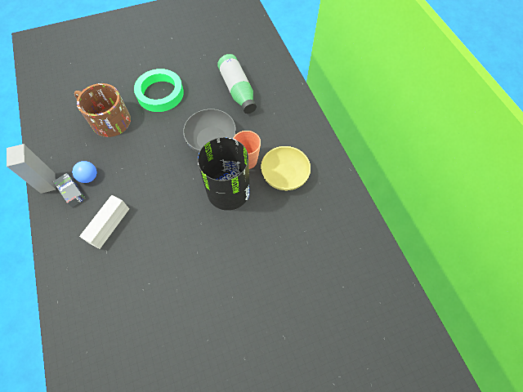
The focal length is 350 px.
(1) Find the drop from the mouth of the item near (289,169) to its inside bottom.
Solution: About 2.6 centimetres.
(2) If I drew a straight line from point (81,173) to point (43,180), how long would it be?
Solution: About 6.8 centimetres.
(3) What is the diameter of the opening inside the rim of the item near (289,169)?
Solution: About 9.2 centimetres.
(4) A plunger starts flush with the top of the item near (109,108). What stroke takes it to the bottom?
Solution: About 6.8 centimetres.
